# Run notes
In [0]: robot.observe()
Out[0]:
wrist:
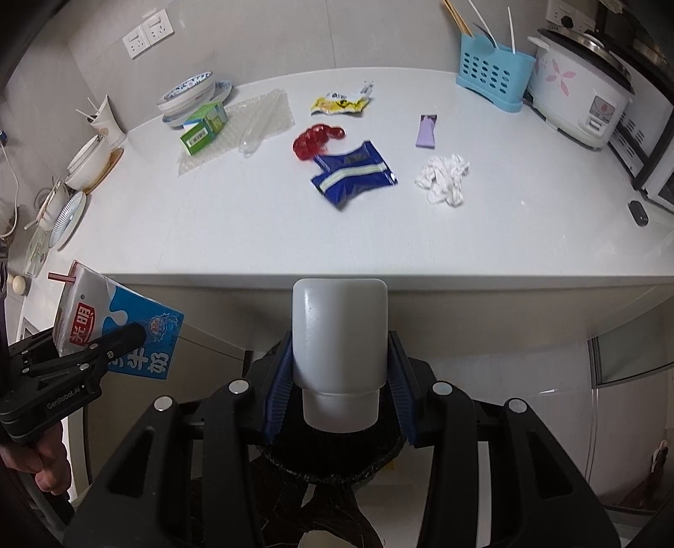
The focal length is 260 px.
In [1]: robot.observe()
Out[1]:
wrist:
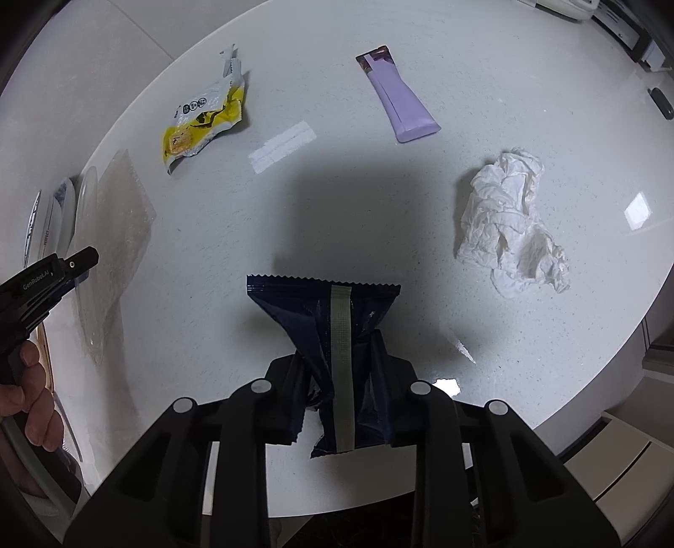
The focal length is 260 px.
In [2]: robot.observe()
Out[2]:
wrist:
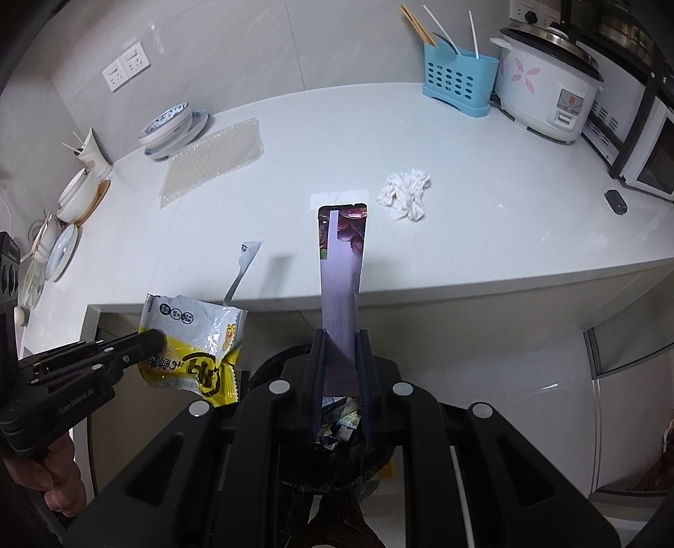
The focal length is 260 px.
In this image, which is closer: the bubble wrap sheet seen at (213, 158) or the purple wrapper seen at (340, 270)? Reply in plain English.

Between the bubble wrap sheet seen at (213, 158) and the purple wrapper seen at (340, 270), the one that comes first in depth is the purple wrapper.

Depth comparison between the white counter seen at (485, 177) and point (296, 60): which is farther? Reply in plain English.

Of the white counter seen at (485, 177) and point (296, 60), the more distant from the viewpoint is point (296, 60).

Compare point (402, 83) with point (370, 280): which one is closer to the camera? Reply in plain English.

For point (402, 83) versus point (370, 280), closer to the camera is point (370, 280).

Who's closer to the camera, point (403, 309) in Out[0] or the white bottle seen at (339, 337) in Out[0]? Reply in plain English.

Measured from the camera, the closer of point (403, 309) in Out[0] and the white bottle seen at (339, 337) in Out[0] is the white bottle seen at (339, 337) in Out[0].

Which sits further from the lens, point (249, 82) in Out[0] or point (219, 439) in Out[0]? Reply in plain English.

From the camera's viewpoint, the farther of point (219, 439) in Out[0] and point (249, 82) in Out[0] is point (249, 82) in Out[0].

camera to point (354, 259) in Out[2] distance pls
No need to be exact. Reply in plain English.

Point (354, 259) in Out[2] has a depth from the camera of 5 inches.

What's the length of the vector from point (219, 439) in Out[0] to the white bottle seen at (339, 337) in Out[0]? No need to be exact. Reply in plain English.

The 3D distance between point (219, 439) in Out[0] and the white bottle seen at (339, 337) in Out[0] comes to 2 inches.

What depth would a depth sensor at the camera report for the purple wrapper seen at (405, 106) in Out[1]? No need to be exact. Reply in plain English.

The camera sees the purple wrapper seen at (405, 106) in Out[1] at a depth of 5 inches.

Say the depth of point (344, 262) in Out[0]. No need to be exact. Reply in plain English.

The estimated depth of point (344, 262) in Out[0] from the camera is 10 inches.

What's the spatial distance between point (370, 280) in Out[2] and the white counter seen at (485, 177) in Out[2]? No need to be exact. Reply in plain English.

Measured in 3D, the distance from point (370, 280) in Out[2] to the white counter seen at (485, 177) in Out[2] is 9 inches.

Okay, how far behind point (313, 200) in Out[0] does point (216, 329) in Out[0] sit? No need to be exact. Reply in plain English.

The distance from the camera to point (216, 329) in Out[0] minus the distance to point (313, 200) in Out[0] comes out to 14 inches.

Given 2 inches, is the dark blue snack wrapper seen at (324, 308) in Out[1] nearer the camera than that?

Nope.

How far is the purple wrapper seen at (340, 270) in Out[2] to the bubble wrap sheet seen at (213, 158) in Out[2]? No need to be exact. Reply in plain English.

A straight line from the purple wrapper seen at (340, 270) in Out[2] to the bubble wrap sheet seen at (213, 158) in Out[2] would be 17 inches long.

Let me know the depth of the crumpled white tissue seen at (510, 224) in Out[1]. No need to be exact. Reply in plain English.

The crumpled white tissue seen at (510, 224) in Out[1] appears at a camera distance of 4 inches.

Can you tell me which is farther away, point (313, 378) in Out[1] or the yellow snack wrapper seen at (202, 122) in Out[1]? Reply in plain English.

Ranking point (313, 378) in Out[1] and the yellow snack wrapper seen at (202, 122) in Out[1] by depth, the farther comes out as the yellow snack wrapper seen at (202, 122) in Out[1].

